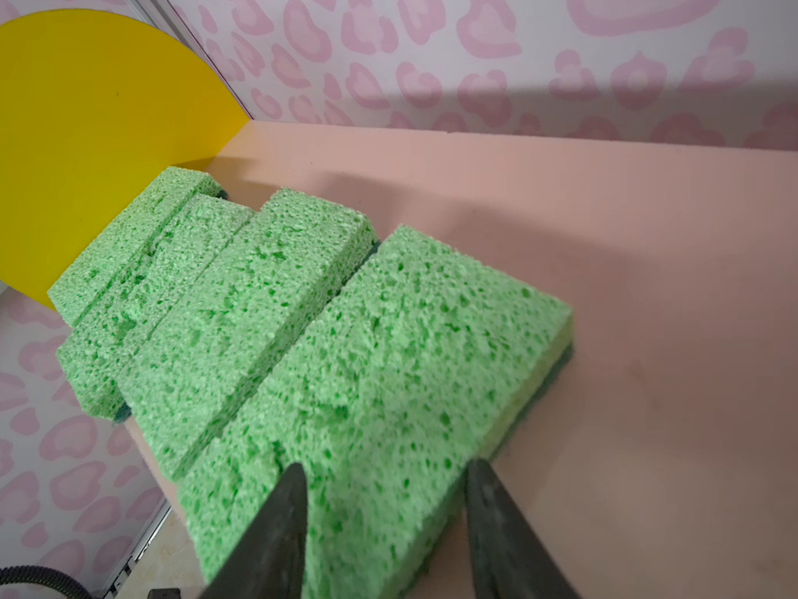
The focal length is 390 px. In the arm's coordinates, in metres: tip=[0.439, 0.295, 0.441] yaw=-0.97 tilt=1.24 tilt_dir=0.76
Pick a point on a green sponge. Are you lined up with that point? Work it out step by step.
Green sponge: at (400, 388)
Going straight down, the gripper lands at: (383, 485)
Error right in the image ≈ 0.005 m
Error up in the image ≈ 0.022 m
Image right, in the arm's axes = (cos(yaw), sin(yaw)) = (cos(-0.97), sin(-0.97)) = (0.565, -0.825)
Image up, in the arm's axes = (-sin(yaw), cos(yaw)) = (0.825, 0.565)
Move = error right · image right + error up · image up = 0.005 · (0.565, -0.825) + 0.022 · (0.825, 0.565) = (0.021, 0.008) m
Target = tip + move = (0.439, 0.295) + (0.021, 0.008) = (0.460, 0.303) m
Distance to move = √(0.021² + 0.008²) = 0.022 m
Lined up (within 0.02 m)? 0.022 ≥ 0.02, so no
